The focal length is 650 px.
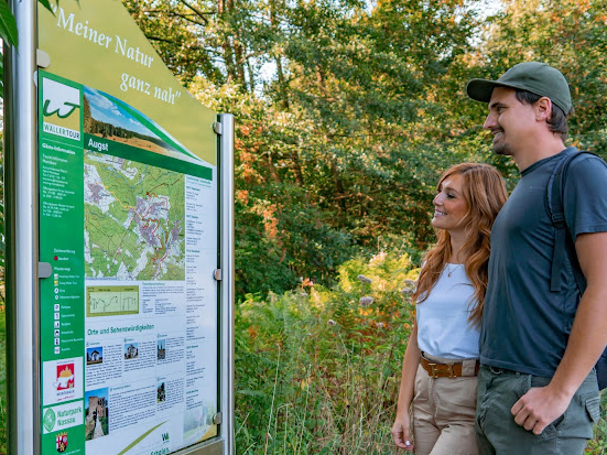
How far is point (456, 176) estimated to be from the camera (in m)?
2.92

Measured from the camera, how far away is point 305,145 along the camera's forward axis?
13.6 meters

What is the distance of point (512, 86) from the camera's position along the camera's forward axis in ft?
7.61

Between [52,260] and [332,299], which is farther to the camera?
[332,299]

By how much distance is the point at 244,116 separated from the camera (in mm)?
13320

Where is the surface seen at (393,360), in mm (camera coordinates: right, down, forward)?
(707, 1042, 5076)

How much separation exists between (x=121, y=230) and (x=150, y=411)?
71cm

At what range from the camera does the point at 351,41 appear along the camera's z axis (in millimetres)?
14234

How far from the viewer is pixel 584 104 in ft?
57.8

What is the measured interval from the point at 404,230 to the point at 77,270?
595 inches

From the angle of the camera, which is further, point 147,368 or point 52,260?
point 147,368

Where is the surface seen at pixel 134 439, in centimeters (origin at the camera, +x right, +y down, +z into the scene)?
(-63, 79, 244)

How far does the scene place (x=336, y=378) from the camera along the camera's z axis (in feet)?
15.8

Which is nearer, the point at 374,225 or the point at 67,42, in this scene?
the point at 67,42

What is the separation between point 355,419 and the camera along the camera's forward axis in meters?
4.34

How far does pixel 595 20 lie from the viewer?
56.0 ft

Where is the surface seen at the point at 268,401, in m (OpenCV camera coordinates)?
(-0.22, 1.11, 4.17)

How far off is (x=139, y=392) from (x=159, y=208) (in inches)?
28.1

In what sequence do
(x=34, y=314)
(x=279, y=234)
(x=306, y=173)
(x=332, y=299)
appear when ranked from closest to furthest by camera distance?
1. (x=34, y=314)
2. (x=332, y=299)
3. (x=279, y=234)
4. (x=306, y=173)

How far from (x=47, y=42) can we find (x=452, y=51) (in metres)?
17.1

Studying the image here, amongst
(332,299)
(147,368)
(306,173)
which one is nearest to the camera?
(147,368)

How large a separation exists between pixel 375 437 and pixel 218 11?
1326 cm

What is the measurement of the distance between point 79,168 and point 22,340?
1.96 ft
